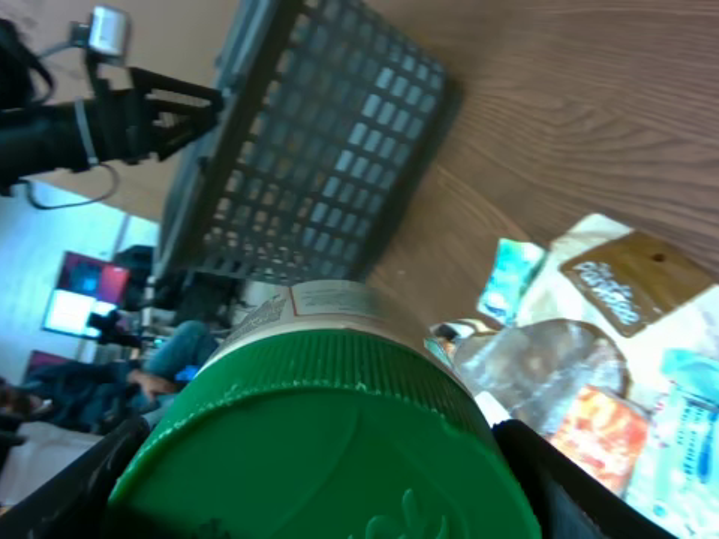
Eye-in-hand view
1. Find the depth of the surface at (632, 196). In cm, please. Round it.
39 centimetres.
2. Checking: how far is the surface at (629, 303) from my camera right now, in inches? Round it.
13 inches.
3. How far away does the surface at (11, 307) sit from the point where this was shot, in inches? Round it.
129 inches.
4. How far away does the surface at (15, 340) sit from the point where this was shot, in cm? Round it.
332 centimetres.
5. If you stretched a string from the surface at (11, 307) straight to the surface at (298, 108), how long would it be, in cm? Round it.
363 centimetres.
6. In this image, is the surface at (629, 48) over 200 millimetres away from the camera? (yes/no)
Yes.
